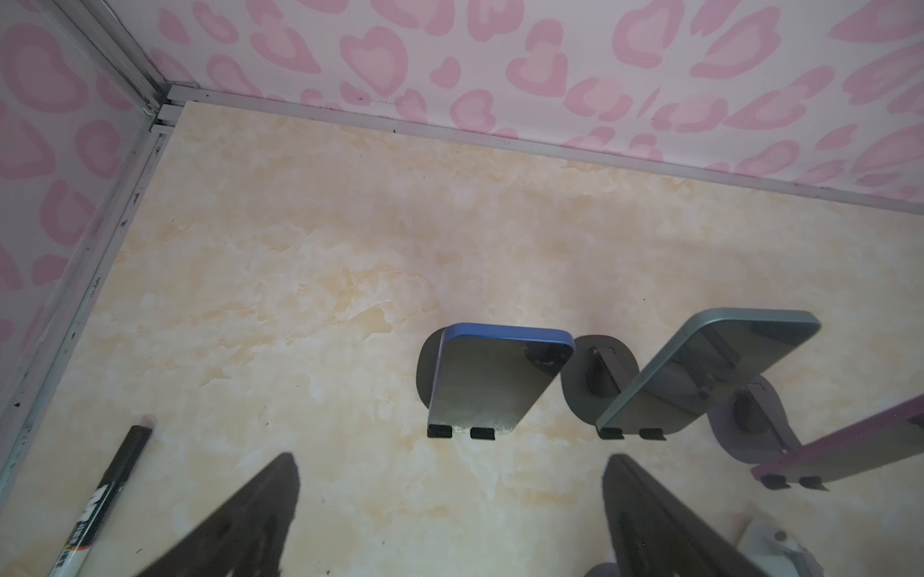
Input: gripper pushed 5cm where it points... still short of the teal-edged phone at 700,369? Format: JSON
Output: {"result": true}
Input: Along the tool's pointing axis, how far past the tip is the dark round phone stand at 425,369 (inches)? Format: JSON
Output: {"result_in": 7.3}
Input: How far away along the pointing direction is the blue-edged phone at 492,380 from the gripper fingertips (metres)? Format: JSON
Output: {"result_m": 0.090}
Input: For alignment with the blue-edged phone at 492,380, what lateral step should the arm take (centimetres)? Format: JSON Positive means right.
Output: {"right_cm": 2.8}
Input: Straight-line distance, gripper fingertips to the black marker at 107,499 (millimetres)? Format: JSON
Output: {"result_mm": 332}
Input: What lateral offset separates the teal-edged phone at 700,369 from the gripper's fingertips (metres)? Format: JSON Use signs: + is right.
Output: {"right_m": 0.158}
